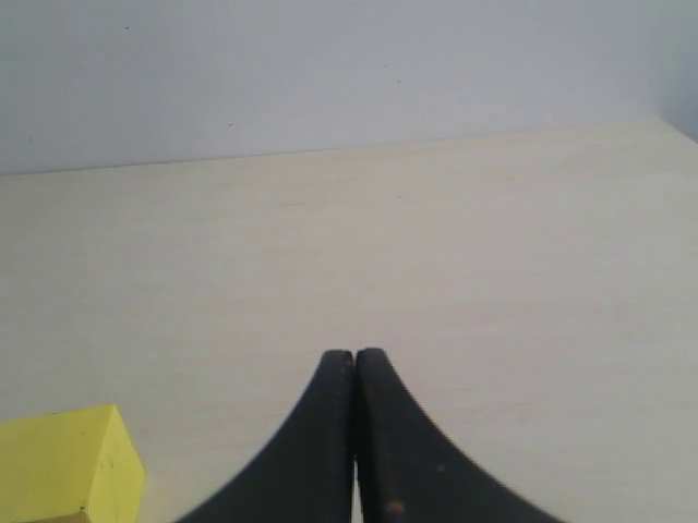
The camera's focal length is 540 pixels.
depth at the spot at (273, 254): 0.474 metres
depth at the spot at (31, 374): 0.371 metres
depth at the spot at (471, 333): 0.372 metres
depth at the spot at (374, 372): 0.104 metres
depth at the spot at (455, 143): 0.651 metres
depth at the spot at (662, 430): 0.300 metres
